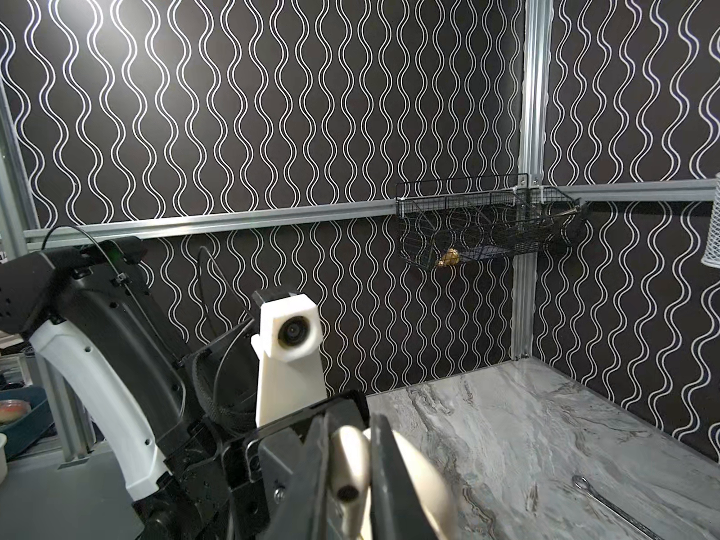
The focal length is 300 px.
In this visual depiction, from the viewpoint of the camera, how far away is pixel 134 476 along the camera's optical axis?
0.951 feet

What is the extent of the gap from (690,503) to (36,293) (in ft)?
2.644

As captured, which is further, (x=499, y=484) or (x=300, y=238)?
(x=300, y=238)

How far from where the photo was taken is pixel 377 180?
0.652 m

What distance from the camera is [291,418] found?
0.199 metres

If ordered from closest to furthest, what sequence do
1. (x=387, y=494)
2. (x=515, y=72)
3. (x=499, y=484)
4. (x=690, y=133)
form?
(x=387, y=494), (x=499, y=484), (x=690, y=133), (x=515, y=72)

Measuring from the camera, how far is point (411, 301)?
0.741m

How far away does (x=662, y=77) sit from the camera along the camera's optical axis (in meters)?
0.523

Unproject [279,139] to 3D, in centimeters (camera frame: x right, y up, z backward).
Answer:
(-15.7, 23.7, -57.4)

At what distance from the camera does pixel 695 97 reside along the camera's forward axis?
490 millimetres

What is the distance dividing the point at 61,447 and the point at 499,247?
0.972 meters

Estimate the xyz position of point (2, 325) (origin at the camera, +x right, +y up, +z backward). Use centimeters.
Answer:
(-33.8, -4.9, -27.2)

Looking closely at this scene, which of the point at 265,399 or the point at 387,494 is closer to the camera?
the point at 387,494

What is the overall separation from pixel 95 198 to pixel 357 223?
0.482 m

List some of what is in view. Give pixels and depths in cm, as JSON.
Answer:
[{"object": "cream earbud", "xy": [347, 463], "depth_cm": 7.4}]

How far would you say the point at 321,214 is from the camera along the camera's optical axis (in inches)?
24.01

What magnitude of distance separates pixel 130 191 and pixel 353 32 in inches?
19.70

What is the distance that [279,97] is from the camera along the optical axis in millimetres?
557
